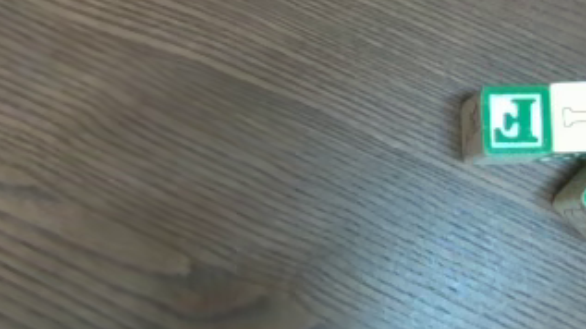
depth of the spot at 296,132
A) 29 cm
B) 62 cm
Answer:
A)
does the spot at 48,226 sit further than 60 cm away from the lens
A) No
B) Yes
Answer:
A)
Tell me the distance from the viewpoint to the spot at 383,237.
A) 6 cm
B) 3 cm
C) 28 cm
D) 13 cm
Answer:
C)
